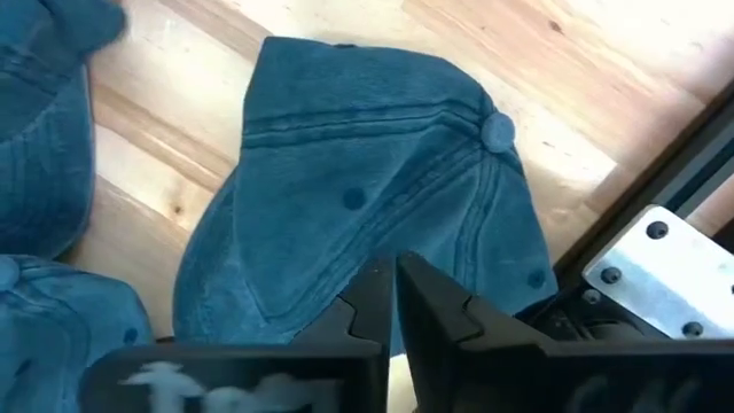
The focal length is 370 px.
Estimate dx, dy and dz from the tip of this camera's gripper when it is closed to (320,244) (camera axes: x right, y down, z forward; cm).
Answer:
(-3.1, -0.1, 6.2)

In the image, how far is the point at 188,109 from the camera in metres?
0.217

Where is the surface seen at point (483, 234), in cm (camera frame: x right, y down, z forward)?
(5.6, 1.3, 17.7)

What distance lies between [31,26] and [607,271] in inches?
12.70

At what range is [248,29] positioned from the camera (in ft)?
0.653

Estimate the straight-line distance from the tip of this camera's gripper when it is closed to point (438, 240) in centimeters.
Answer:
6.7

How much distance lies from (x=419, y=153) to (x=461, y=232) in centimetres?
4.2

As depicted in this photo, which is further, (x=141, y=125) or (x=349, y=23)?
(x=141, y=125)

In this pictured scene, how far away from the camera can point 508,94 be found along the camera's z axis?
19.5 centimetres

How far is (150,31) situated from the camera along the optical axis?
0.205 metres

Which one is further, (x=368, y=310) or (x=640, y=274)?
(x=640, y=274)

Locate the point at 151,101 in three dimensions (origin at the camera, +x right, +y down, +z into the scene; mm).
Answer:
(-124, -62, 217)

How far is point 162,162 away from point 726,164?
0.995 ft

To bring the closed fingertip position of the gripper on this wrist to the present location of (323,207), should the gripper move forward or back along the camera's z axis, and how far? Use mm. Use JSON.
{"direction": "forward", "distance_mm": 60}

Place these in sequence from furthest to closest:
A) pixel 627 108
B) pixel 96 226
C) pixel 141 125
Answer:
pixel 96 226
pixel 141 125
pixel 627 108

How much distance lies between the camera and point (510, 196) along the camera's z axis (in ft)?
0.583

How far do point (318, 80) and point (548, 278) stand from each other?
143 mm

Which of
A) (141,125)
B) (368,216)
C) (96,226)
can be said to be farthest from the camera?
(96,226)

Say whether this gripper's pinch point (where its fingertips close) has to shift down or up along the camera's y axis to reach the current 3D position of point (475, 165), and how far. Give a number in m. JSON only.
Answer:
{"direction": "up", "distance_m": 0.038}

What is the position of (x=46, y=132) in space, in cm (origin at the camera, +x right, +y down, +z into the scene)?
(-18.4, -4.3, 21.4)

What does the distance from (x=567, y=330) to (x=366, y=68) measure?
15.0cm

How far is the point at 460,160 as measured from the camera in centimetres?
17.1

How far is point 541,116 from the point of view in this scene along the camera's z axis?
0.645 feet

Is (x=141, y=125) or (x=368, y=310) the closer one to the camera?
(x=368, y=310)

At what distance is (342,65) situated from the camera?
0.159m

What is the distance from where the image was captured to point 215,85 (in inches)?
8.28

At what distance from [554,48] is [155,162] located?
234 millimetres
